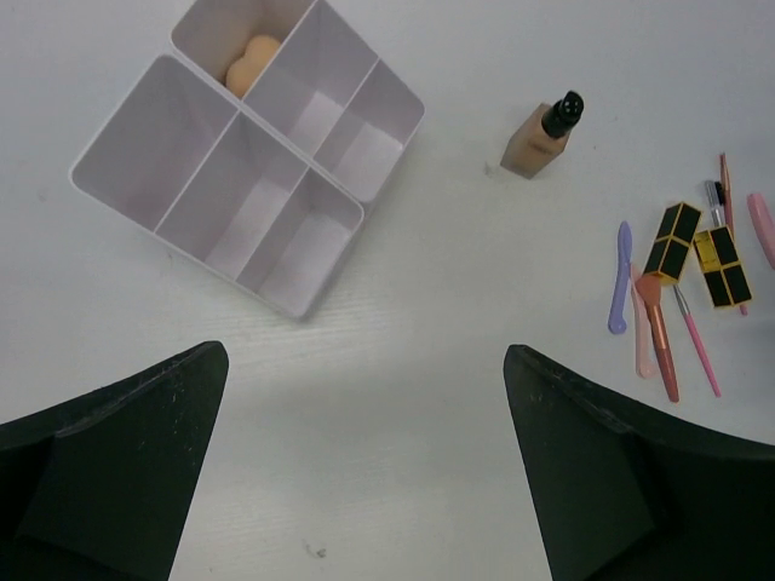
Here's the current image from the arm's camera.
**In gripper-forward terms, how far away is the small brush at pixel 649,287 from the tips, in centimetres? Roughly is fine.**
~20 cm

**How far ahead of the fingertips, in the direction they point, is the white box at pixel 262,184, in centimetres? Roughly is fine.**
~24 cm

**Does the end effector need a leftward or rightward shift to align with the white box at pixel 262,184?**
left

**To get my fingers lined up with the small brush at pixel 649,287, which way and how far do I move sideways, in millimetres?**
right: 247 mm

